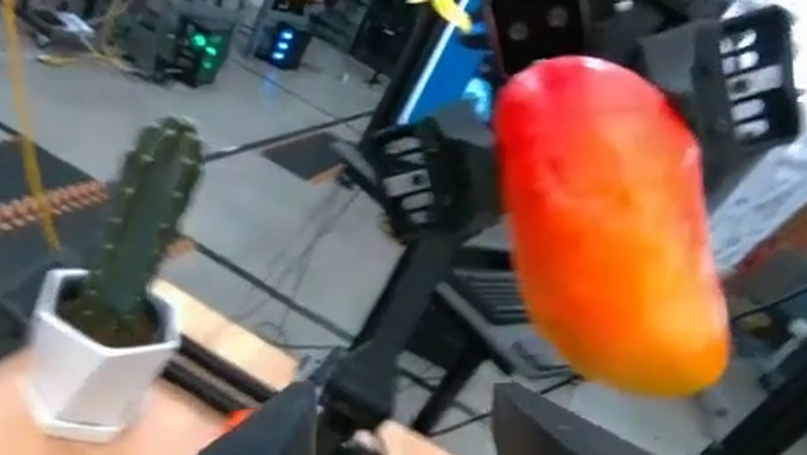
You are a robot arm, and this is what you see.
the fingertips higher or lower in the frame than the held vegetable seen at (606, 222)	lower
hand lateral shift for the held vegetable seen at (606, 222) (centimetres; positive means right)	+7
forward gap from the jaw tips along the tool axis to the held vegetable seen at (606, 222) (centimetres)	8
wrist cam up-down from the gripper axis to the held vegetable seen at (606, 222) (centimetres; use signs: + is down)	-2
